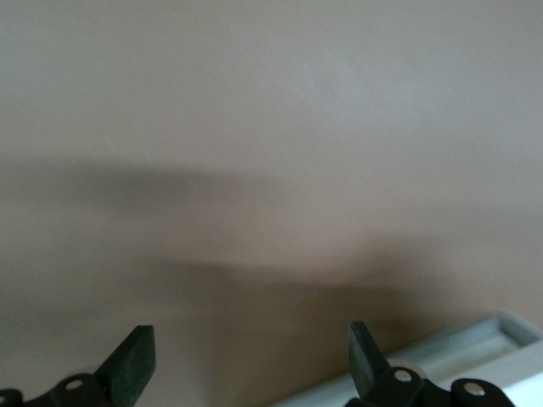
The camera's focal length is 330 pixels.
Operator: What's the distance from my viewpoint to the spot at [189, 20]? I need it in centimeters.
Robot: 21.4 cm
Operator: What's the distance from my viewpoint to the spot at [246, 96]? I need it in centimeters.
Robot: 22.9 cm
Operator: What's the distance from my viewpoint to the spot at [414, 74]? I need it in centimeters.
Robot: 23.4 cm
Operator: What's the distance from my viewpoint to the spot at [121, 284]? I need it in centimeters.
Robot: 25.3 cm
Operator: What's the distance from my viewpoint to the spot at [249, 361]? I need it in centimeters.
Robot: 27.8 cm
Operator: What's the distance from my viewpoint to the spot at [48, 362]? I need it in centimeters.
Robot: 26.3 cm
